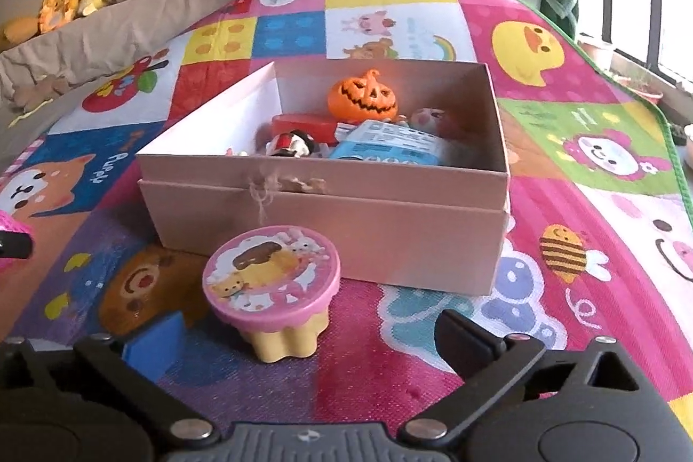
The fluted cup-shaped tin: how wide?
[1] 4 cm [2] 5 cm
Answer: 2
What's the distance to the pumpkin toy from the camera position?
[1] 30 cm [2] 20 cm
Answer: 1
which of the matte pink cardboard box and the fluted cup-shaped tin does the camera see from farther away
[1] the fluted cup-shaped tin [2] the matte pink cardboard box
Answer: 2
